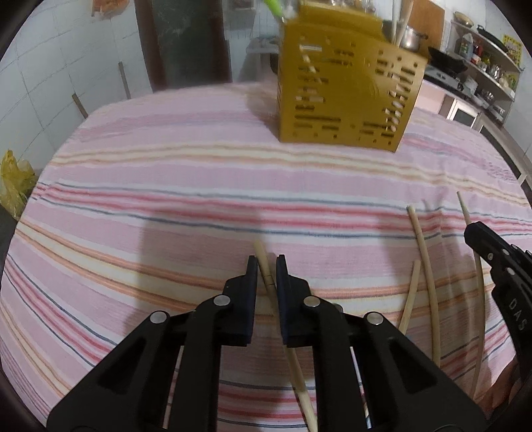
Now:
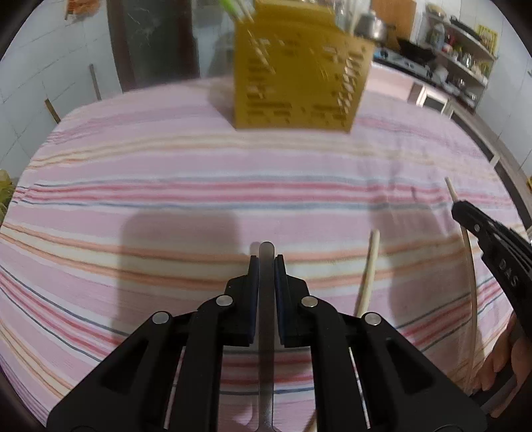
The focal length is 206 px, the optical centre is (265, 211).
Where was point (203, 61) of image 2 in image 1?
[235, 65]
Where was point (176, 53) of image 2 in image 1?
[208, 55]
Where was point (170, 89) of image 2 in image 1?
[205, 92]
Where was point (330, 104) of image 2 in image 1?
[380, 122]
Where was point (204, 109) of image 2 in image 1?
[244, 116]
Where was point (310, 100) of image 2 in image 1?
[359, 116]
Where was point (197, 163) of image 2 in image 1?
[239, 177]
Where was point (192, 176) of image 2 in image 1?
[232, 192]
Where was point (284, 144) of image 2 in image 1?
[332, 162]
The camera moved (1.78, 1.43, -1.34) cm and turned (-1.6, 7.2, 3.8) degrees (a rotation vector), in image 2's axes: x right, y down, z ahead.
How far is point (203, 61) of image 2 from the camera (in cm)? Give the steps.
Same point in image 1: (235, 65)
Lens distortion: too large to triangulate
Depth by eye ≈ 110.8 cm
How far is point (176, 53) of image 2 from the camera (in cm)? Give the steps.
Same point in image 1: (208, 55)
Lens distortion: too large to triangulate
Depth by eye ≈ 101.4 cm
